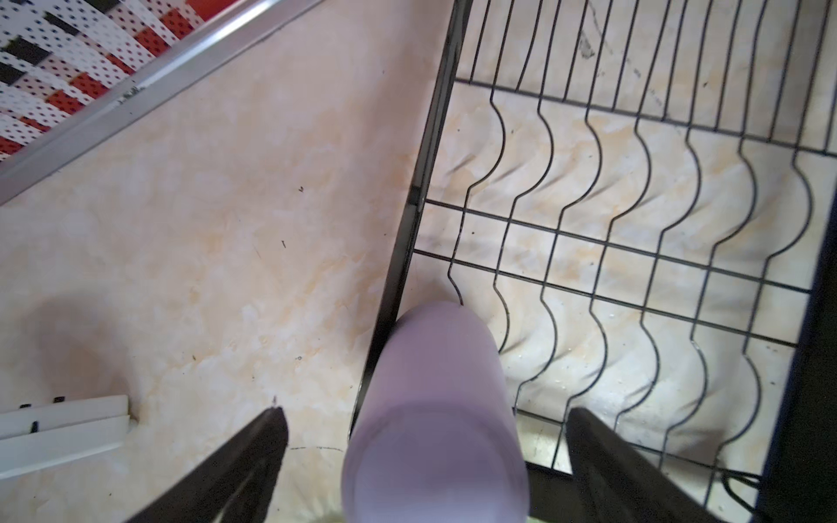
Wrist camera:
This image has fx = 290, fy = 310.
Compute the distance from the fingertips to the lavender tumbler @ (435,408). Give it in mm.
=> 8
